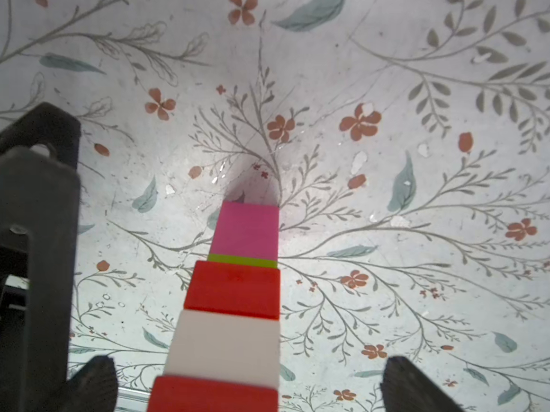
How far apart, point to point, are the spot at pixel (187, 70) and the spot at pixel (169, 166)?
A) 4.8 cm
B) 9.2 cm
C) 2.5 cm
A) 4.8 cm
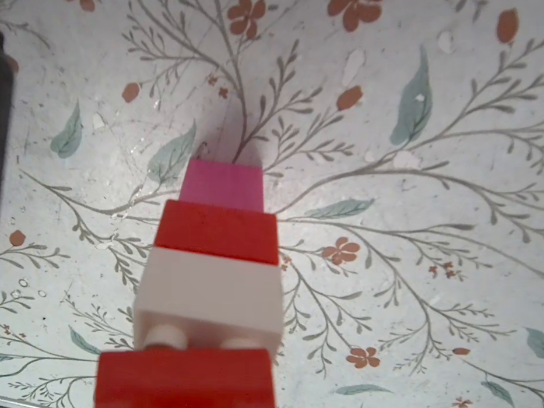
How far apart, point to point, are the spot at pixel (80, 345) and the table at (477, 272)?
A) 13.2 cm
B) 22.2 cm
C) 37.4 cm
B) 22.2 cm
